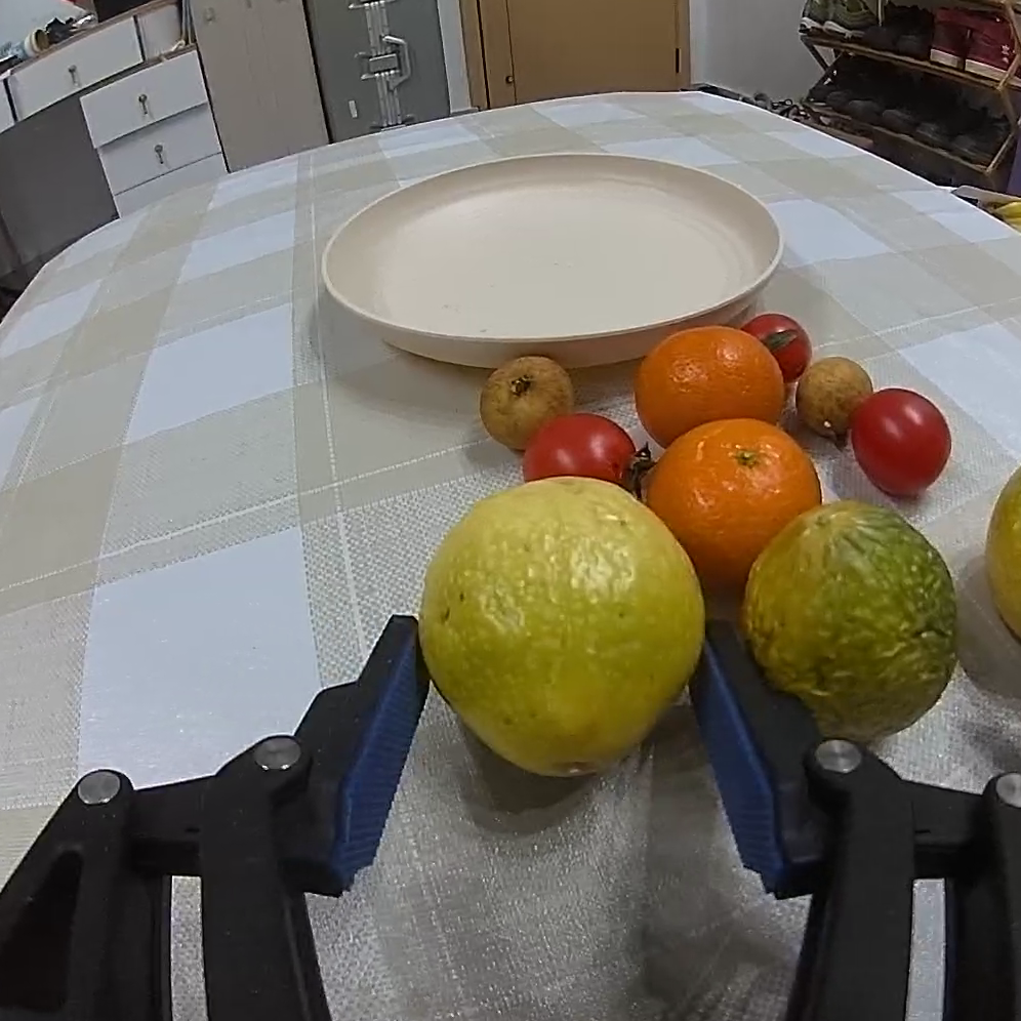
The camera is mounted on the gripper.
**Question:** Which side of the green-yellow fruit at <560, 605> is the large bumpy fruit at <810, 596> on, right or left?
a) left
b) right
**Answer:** b)

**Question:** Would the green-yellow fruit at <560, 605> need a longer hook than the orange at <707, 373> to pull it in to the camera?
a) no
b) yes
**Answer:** a)

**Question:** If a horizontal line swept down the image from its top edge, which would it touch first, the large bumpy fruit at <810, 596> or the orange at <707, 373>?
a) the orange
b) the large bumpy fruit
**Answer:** a)

